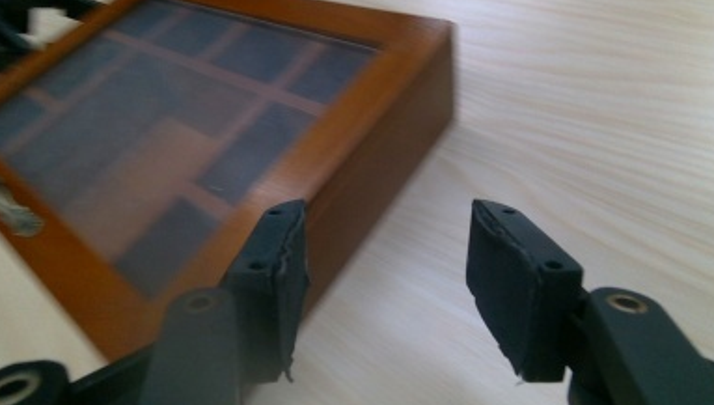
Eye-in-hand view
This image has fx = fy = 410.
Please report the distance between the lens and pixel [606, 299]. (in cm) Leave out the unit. 6.7
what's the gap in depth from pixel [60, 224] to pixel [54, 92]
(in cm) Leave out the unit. 7.7
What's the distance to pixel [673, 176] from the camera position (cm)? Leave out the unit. 21.1
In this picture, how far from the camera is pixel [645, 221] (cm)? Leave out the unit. 20.1
